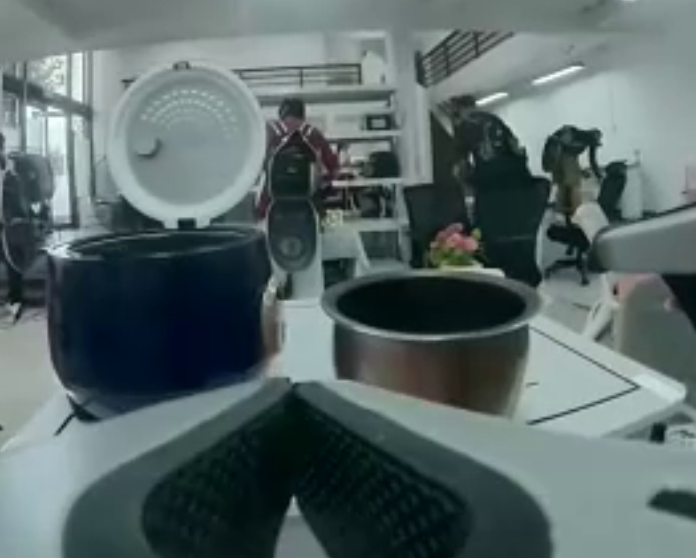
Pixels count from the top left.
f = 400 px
Would you say the spot at (553, 267) or the spot at (585, 306) is farther from the camera?
(a) the spot at (553, 267)
(b) the spot at (585, 306)
a
I need the actual distance from the spot at (591, 83) to the spot at (359, 94), not the on-screen one.
(a) 224 centimetres
(b) 371 centimetres
(c) 615 centimetres
b
How much distance separates the camera from the spot at (591, 83)?
(a) 483 centimetres
(b) 257 centimetres
a
